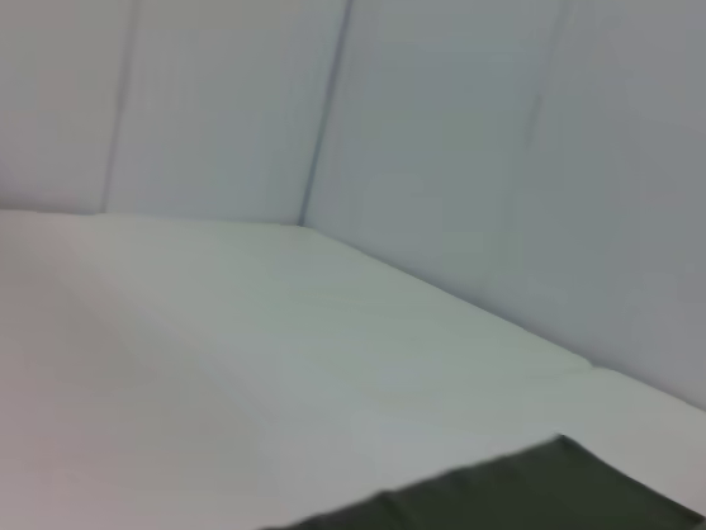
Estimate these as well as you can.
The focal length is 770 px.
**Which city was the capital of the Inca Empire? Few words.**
Cusco, in modern Peru

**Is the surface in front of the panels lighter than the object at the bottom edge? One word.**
Yes

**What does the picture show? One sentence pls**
A mostly empty whitish surface with plain grey panels meeting in a corner behind it, and a dark greenish-black object partly in view at the bottom right.

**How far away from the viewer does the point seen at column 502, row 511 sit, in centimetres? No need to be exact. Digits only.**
54

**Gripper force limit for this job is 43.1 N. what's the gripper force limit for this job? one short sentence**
The gripper force limit is 43.1 N.

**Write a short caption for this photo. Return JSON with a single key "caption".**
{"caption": "A pale surface bordered by grey panels, with a dark shape at the bottom edge"}

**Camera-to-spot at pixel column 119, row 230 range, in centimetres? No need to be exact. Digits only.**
102

